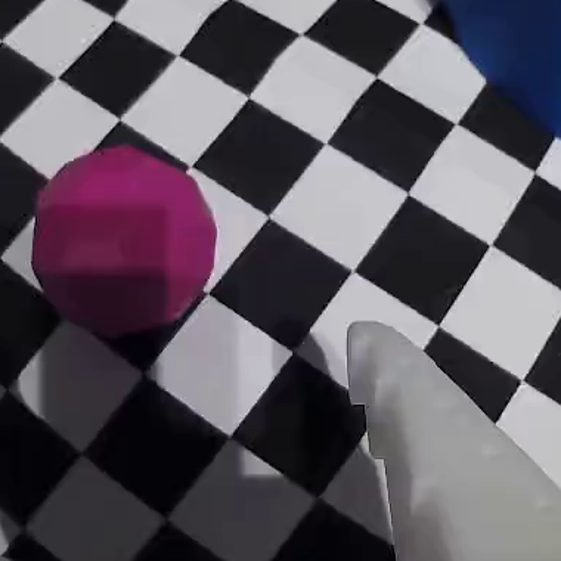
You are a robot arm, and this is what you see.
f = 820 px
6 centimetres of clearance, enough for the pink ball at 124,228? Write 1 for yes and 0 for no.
1
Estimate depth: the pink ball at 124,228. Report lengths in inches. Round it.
roughly 5 inches
